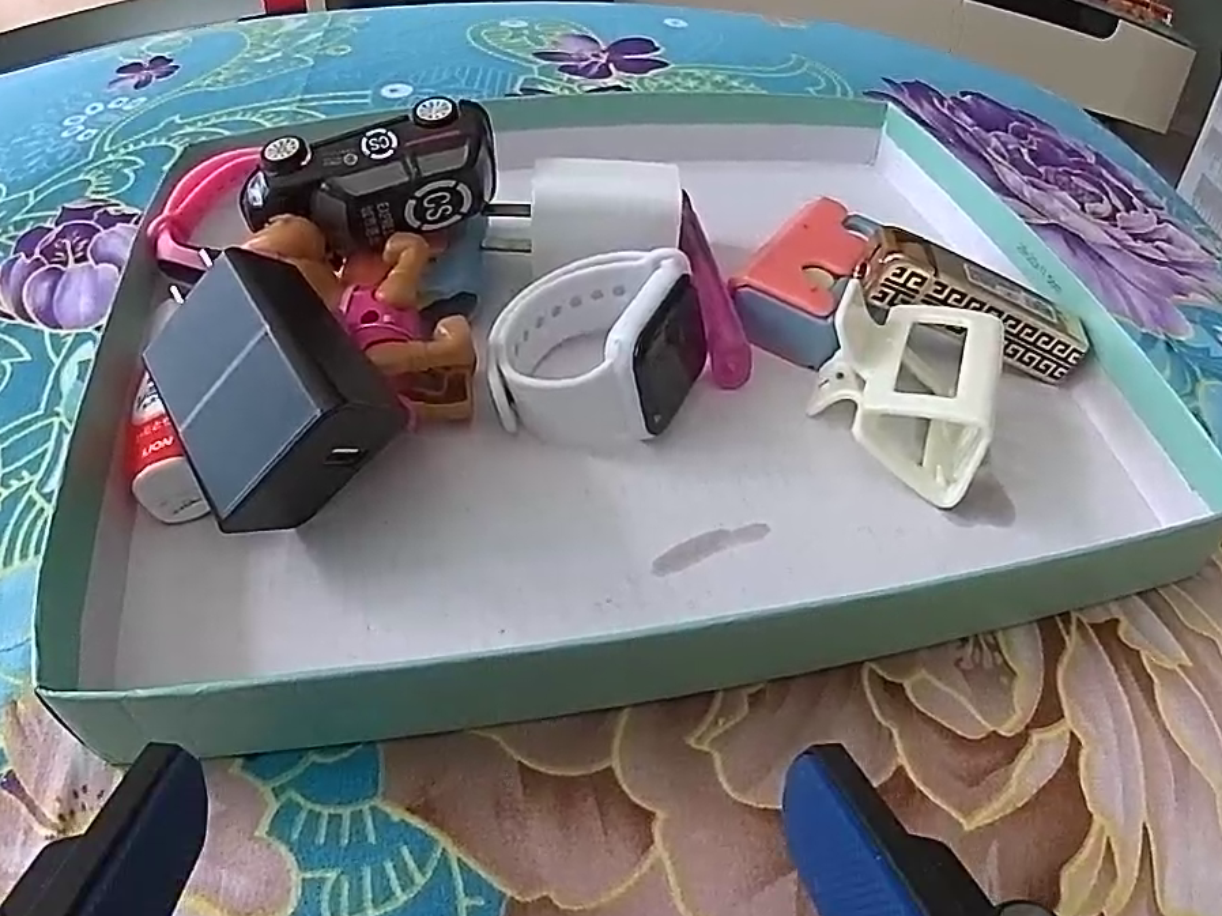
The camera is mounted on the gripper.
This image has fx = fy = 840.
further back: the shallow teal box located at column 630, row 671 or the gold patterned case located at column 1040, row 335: the gold patterned case
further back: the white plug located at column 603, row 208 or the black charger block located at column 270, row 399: the white plug
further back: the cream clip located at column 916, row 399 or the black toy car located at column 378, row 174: the black toy car
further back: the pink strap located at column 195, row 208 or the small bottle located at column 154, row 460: the pink strap
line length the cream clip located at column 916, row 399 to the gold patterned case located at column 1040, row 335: 76mm
